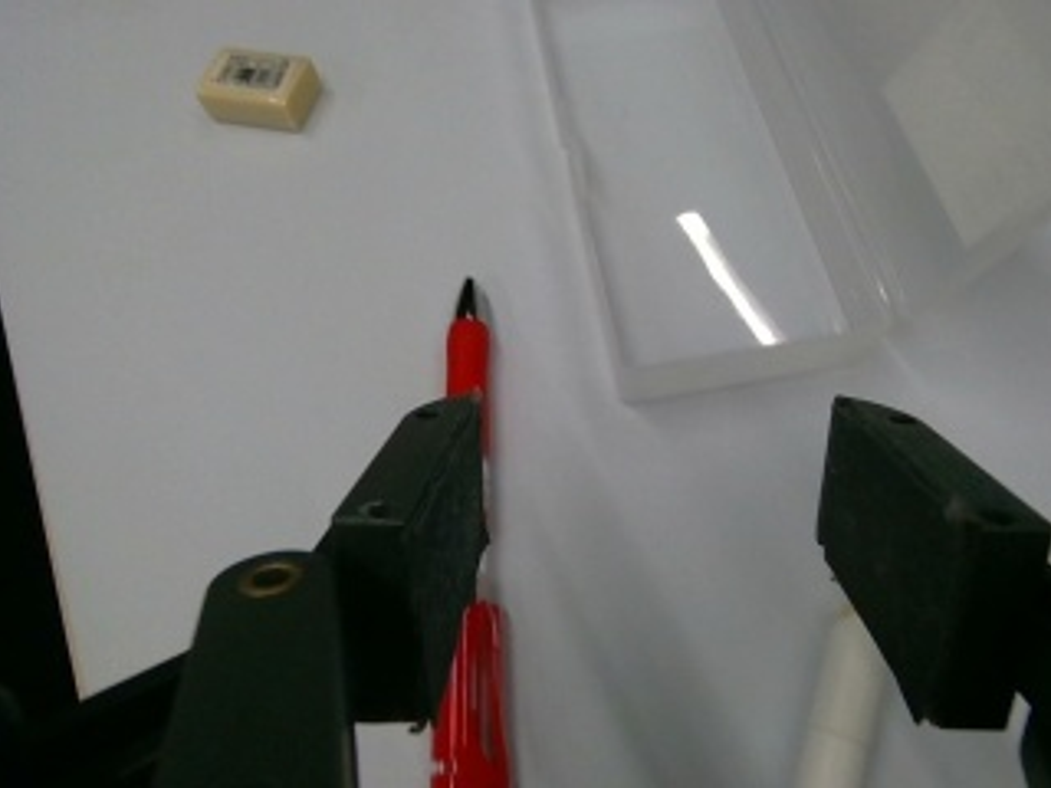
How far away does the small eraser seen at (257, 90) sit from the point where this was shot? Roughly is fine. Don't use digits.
twenty-three centimetres
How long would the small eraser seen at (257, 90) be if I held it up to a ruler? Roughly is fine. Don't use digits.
four centimetres
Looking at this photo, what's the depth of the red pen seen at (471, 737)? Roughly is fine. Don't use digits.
fifteen centimetres
